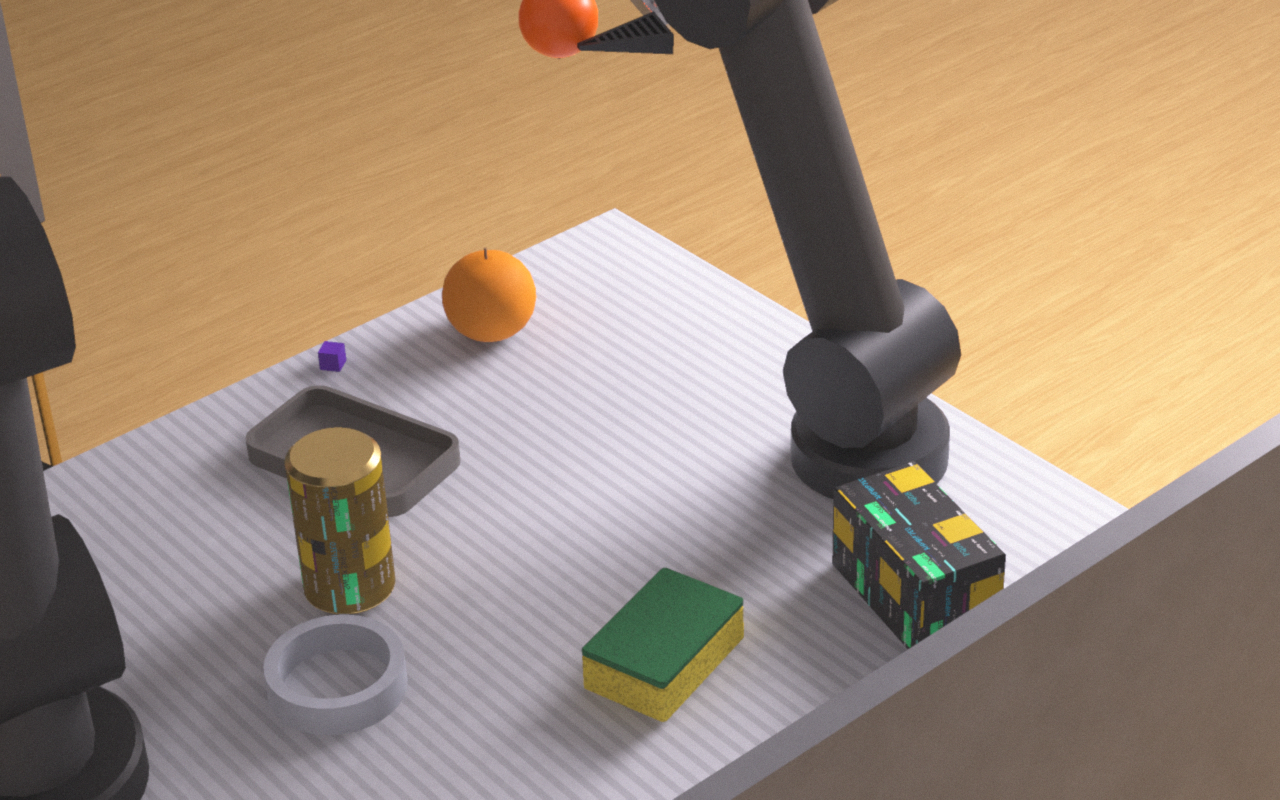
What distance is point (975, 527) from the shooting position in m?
1.628

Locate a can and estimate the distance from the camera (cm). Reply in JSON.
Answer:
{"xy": [340, 520], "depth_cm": 162.9}

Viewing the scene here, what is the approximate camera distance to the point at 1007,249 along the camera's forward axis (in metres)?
3.402

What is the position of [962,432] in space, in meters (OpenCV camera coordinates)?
(0.249, 0.025, 1.836)

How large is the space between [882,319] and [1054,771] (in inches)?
15.99

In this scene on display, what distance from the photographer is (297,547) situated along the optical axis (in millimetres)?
1670

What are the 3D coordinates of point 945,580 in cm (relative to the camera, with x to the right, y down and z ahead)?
(20.5, 12.1, 159.1)

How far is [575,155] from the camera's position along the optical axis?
12.016 feet

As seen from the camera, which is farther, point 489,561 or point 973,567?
point 489,561

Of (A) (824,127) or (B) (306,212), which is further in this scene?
(B) (306,212)

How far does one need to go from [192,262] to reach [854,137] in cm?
103.1

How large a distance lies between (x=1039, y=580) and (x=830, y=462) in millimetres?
424

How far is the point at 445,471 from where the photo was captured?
180.6cm

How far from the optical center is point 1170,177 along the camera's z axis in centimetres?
355.2

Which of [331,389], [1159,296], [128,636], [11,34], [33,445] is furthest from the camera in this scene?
[11,34]

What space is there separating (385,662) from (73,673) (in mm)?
254

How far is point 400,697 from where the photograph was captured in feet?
5.265

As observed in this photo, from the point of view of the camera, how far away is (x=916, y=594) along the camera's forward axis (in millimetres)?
1595
